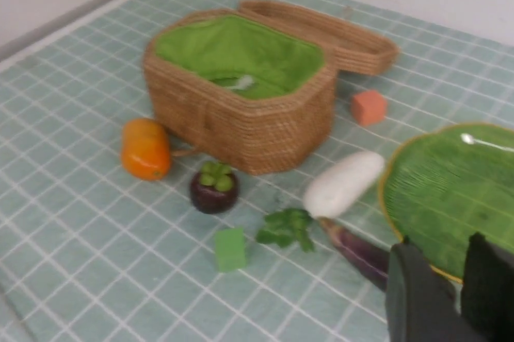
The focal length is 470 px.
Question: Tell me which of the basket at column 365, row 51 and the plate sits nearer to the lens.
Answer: the plate

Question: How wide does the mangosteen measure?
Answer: 2.3 inches

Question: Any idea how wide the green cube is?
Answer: 1.3 inches

